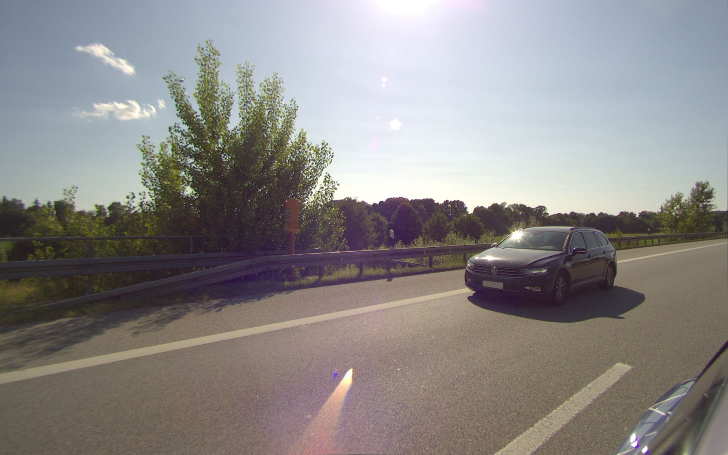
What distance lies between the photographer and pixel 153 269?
329 inches

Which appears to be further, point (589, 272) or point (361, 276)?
point (361, 276)

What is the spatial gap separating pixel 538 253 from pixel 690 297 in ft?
11.1

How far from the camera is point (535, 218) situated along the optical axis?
1168 inches

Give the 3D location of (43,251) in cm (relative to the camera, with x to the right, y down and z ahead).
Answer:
(-639, 54, 761)

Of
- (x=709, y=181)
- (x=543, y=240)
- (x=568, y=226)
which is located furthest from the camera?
(x=709, y=181)

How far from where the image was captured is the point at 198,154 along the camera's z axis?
10.7m

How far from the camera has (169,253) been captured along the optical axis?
29.1 ft

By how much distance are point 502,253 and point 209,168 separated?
8.73 meters

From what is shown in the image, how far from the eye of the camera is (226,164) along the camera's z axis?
40.5ft

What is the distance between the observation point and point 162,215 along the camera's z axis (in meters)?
10.4

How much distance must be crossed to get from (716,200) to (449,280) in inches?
2720

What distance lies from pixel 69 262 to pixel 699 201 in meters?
75.8

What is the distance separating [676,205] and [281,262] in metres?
62.2

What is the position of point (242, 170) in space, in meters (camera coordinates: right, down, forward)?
(-3.29, -1.44, 10.65)

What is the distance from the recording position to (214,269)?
25.2ft

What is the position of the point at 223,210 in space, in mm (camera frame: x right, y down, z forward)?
(-3672, -328, 10157)

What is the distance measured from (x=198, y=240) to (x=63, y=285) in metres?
2.85

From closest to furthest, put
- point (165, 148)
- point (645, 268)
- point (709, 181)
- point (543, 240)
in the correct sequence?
point (543, 240) → point (165, 148) → point (645, 268) → point (709, 181)

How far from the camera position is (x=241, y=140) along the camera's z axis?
32.1 ft

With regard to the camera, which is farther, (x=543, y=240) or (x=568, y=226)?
(x=543, y=240)

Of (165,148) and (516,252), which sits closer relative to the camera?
(516,252)

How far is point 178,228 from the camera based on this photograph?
9484 millimetres
